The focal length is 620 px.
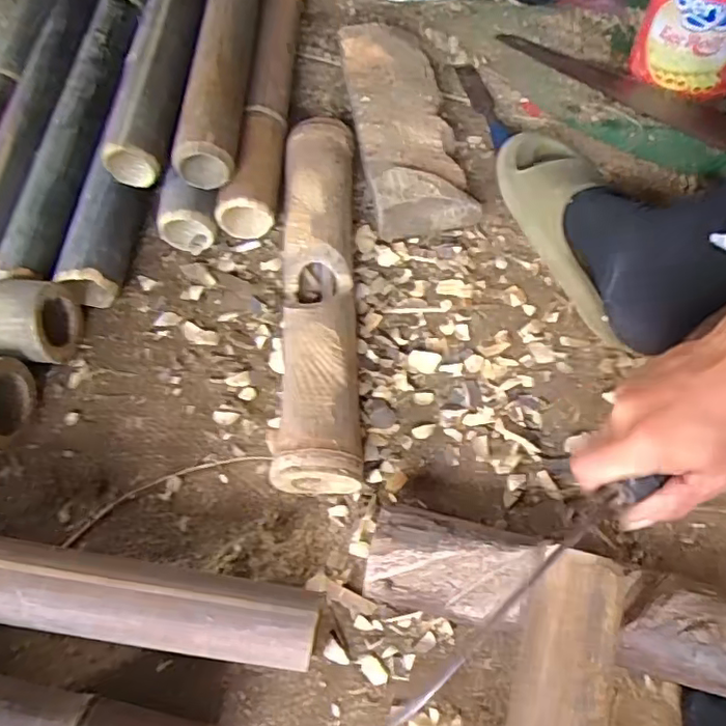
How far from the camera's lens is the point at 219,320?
619mm

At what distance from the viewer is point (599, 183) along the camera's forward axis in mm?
577

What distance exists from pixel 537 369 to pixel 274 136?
0.368m

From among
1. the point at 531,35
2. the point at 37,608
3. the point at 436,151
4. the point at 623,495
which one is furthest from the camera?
the point at 531,35

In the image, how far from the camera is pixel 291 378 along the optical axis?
52.3 centimetres

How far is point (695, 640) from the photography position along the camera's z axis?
401 mm

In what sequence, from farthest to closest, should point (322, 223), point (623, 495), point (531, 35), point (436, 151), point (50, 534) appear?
point (531, 35), point (436, 151), point (322, 223), point (50, 534), point (623, 495)

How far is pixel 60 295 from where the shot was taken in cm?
58.5

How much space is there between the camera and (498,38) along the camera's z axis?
772 mm

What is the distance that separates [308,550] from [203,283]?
11.63 inches

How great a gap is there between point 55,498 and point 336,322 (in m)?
0.287

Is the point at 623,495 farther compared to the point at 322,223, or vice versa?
the point at 322,223

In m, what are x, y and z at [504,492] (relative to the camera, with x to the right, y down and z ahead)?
(0.118, 0.108, 0.515)

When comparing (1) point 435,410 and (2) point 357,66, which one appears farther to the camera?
(2) point 357,66

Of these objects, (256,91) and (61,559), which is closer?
(61,559)

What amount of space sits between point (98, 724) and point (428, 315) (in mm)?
420

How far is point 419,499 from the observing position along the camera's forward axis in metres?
0.517

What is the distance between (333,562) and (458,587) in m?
0.115

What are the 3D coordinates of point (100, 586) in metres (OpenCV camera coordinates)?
(-0.183, 0.156, 0.428)

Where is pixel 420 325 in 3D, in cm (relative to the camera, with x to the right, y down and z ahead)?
(5.6, -3.7, 60.3)

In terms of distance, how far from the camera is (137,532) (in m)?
0.517

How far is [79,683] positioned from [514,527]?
13.97 inches

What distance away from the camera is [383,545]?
0.443 m
